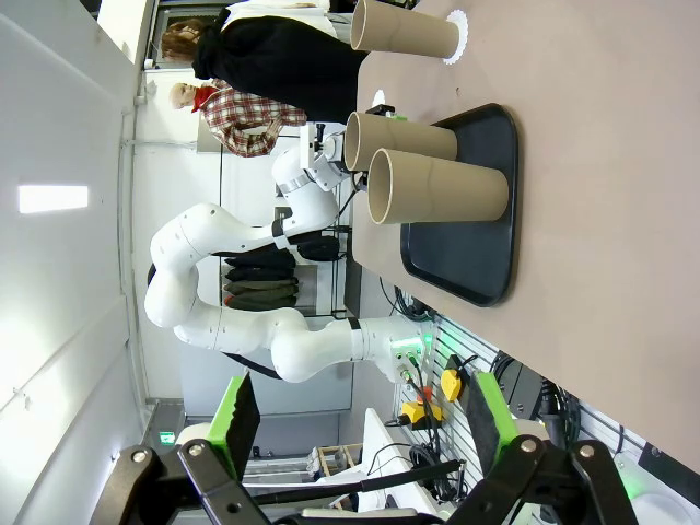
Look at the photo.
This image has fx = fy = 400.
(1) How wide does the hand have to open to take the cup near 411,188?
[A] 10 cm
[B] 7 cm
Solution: B
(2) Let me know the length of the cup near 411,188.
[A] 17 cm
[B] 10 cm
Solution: A
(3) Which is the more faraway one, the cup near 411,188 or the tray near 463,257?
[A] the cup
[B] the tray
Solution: B
